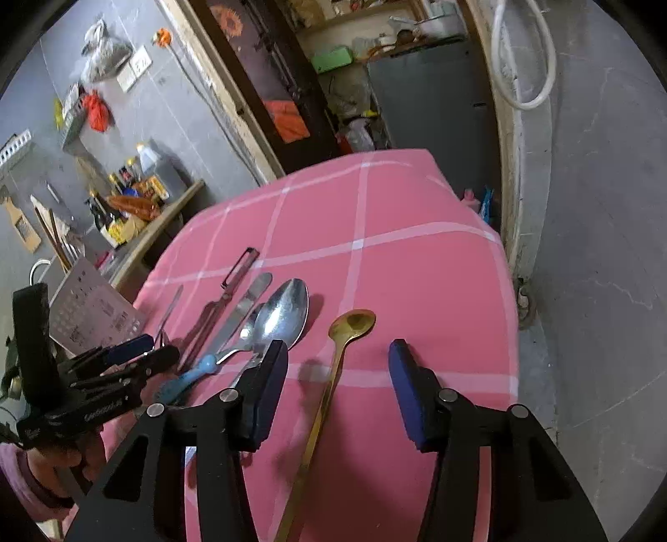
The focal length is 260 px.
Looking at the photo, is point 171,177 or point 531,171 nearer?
point 531,171

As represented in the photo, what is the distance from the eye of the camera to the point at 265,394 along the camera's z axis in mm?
83

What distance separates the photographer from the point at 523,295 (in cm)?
82.2

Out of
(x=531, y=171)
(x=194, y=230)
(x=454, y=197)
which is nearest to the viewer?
(x=454, y=197)

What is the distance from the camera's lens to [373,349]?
0.126 m

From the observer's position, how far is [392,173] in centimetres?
22.4

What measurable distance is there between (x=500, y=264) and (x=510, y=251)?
2.759ft

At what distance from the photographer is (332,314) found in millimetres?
158

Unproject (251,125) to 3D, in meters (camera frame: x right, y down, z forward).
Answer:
(-0.240, -0.450, 0.612)

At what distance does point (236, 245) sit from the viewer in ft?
0.908

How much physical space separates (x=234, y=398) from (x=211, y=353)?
0.140 metres

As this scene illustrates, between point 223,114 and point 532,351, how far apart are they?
1.259m

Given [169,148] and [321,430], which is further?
[169,148]

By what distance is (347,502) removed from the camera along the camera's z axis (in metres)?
0.081

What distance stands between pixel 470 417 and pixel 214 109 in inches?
31.97

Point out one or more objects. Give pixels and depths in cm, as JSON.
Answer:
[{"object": "gold spoon", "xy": [354, 323], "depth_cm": 14.2}]

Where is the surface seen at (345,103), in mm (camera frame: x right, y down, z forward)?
(76, -1308, 1558)

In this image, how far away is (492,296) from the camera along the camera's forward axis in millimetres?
122
